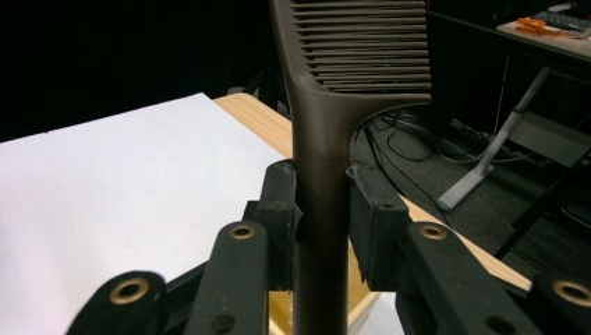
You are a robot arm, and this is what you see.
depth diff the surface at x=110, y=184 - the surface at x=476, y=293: 0.309 m.
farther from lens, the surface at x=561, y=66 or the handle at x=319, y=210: The surface at x=561, y=66.
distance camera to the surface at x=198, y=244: 0.312 m.
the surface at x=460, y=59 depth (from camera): 1.324 m.
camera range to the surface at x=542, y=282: 0.060 m.
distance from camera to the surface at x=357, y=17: 0.097 m.
